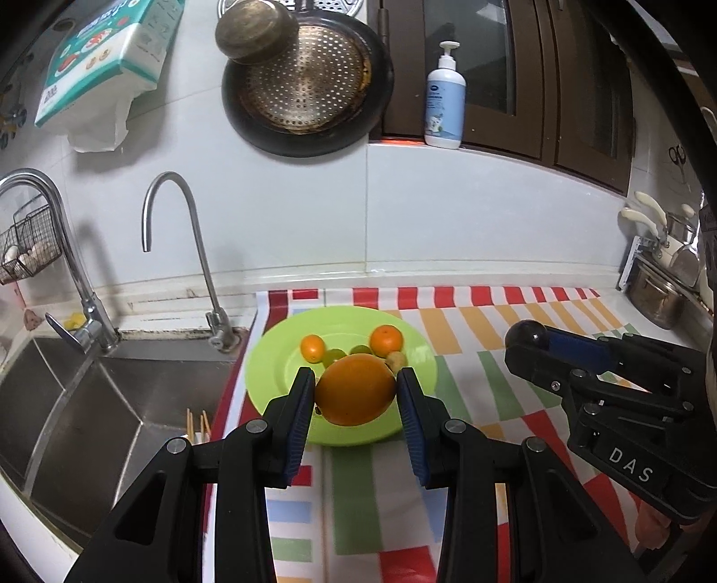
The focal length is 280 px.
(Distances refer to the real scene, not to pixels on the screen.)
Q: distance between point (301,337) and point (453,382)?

20.1 centimetres

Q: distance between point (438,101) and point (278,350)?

41.8 centimetres

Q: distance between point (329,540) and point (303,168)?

42.2 centimetres

